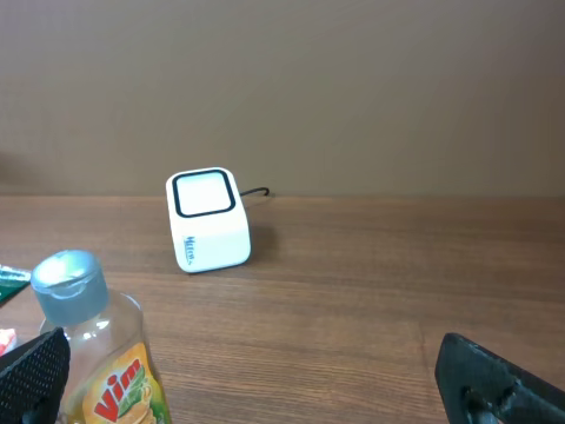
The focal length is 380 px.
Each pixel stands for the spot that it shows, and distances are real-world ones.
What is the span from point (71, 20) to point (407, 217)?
579 millimetres

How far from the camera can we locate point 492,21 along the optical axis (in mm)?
496

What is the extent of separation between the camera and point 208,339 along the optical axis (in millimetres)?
351

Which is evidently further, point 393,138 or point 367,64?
point 393,138

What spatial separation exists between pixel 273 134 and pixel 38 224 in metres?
0.406

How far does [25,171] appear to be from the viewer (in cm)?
68.5

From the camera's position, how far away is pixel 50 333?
8.4 cm

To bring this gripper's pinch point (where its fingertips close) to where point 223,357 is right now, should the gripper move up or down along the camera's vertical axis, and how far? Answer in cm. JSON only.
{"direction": "down", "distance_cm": 9.3}

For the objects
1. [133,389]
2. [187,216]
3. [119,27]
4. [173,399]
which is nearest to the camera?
[133,389]

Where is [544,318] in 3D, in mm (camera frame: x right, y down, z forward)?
(238, 97, 365)

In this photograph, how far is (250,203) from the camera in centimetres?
61.9

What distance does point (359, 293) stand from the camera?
0.405 meters

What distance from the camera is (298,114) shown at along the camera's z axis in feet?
1.897

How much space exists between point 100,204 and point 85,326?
0.522m

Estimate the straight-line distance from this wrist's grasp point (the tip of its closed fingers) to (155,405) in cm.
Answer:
15.9

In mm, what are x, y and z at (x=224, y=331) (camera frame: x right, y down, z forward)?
(-56, 114, 360)

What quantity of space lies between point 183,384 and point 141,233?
0.945ft

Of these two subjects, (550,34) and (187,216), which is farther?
(550,34)

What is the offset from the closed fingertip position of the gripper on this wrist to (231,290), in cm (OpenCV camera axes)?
(-4.9, 5.2, 32.3)

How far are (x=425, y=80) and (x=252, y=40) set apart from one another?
0.246m

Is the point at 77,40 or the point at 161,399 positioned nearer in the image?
the point at 161,399

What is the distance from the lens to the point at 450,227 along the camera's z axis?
0.520m

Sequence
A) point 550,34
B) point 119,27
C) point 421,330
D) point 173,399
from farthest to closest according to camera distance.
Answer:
point 119,27 → point 550,34 → point 421,330 → point 173,399

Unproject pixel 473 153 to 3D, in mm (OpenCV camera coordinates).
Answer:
(276, -85, 575)

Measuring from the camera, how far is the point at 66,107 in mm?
618

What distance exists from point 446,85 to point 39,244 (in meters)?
0.616

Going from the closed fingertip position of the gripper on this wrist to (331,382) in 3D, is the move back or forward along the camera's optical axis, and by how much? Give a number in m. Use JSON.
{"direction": "forward", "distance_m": 0.212}
